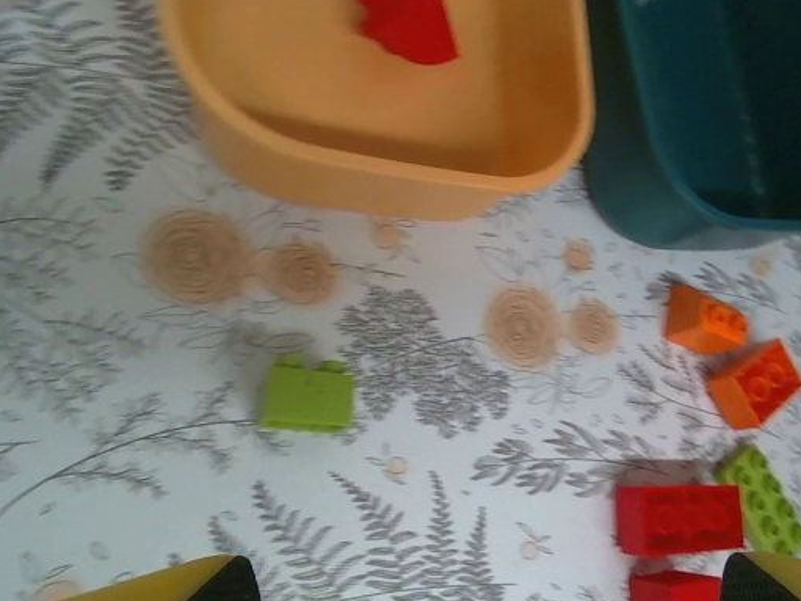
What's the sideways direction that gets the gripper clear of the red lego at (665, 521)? left
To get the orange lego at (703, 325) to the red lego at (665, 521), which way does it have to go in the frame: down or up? down
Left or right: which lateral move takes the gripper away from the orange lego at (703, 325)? left
